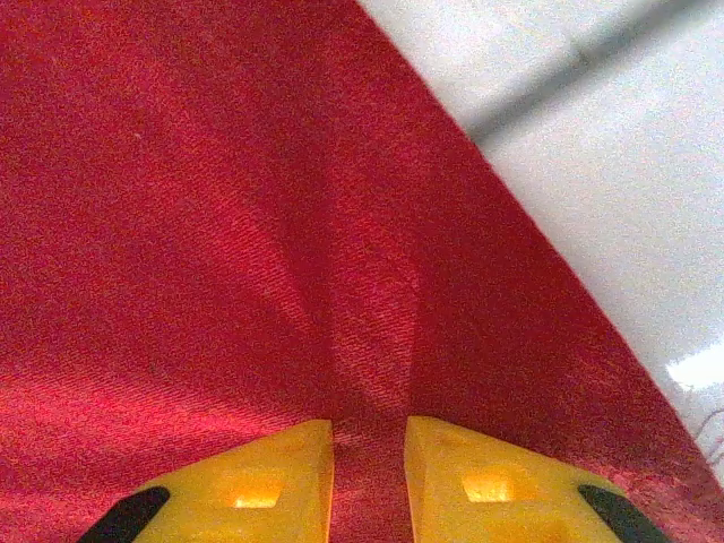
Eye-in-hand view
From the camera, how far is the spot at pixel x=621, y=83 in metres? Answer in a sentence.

It's roughly 0.069 m from the lens.

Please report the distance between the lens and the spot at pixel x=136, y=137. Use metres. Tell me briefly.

0.079 m or so.

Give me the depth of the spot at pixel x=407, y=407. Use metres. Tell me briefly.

0.087 m from the camera.

